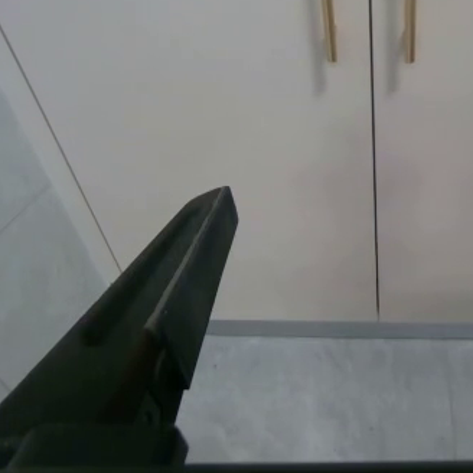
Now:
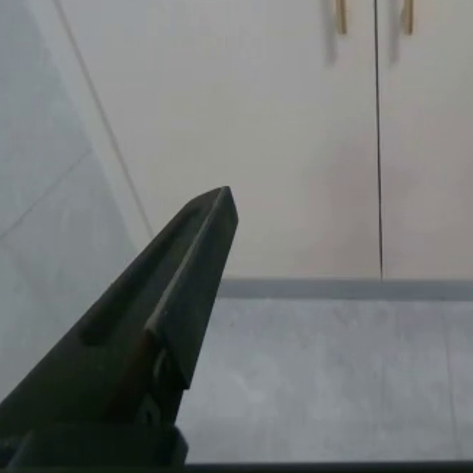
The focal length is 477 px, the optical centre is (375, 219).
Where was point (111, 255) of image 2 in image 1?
[76, 300]
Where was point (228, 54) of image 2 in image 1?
[201, 81]
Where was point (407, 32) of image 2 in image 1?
[408, 58]
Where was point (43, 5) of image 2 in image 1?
out of view
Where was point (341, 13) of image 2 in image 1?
[330, 37]
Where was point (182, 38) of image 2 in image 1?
[147, 63]
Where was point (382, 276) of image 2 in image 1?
[379, 318]
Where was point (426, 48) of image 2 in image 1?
[429, 76]
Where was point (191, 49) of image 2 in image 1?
[158, 76]
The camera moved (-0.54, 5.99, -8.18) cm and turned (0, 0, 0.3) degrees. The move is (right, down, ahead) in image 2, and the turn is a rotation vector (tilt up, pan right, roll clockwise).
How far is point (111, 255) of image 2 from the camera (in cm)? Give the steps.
Same point in image 1: (76, 300)
Lens distortion: small
With the camera's turn undone = (76, 300) rotated by (0, 0, -0.3) degrees = (76, 302)
Disparity in y = 302 - 255 = 47 px
Pixels from centre = 302 - 219 = 83 px
Depth = (focal length * move down - pixels from centre * move ahead) / disparity = (477 * 5.99 - 83 * (-8.18)) / 47 = (2857.23 - (-678.94)) / 47 = 3536.17 / 47 = 75.2 cm
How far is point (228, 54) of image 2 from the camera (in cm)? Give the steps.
Same point in image 1: (201, 81)
Lens distortion: small
With the camera's turn undone = (201, 81) rotated by (0, 0, -0.3) degrees = (200, 82)
Disparity in x = 200 - 228 = -28 px
Pixels from centre = 200 - 375 = -175 px
Depth = (focal length * move right - pixels from centre * move ahead) / disparity = (477 * (-0.54) - (-175) * (-8.18)) / (-28) = (-257.58 - 1431.5) / (-28) = -1689.08 / (-28) = 60.3 cm
